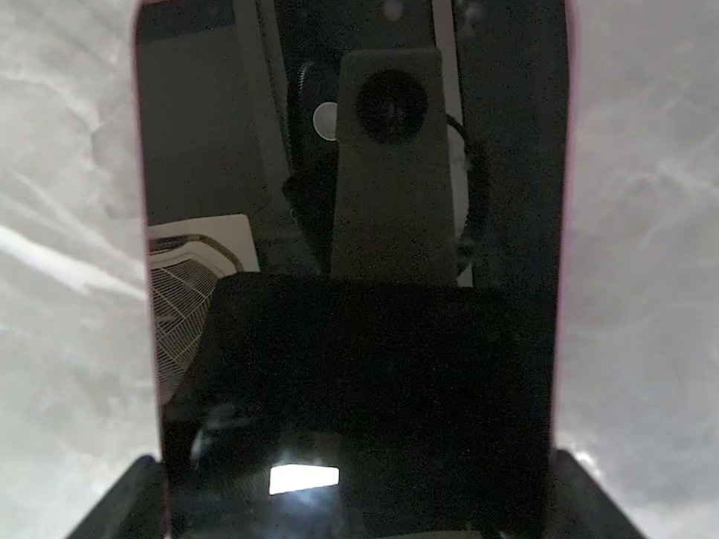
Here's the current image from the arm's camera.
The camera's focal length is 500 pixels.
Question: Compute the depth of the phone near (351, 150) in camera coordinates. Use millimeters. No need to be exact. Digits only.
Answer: 86

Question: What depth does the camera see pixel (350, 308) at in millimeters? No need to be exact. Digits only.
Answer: 91

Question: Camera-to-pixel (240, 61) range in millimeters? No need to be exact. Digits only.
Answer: 83

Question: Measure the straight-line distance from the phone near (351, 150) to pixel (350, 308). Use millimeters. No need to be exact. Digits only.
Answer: 27

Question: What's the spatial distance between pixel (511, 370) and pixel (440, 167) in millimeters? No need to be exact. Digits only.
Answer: 36

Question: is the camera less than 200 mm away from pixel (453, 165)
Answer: yes

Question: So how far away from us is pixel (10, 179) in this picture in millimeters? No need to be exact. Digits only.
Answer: 93

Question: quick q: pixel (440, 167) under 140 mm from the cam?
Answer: yes

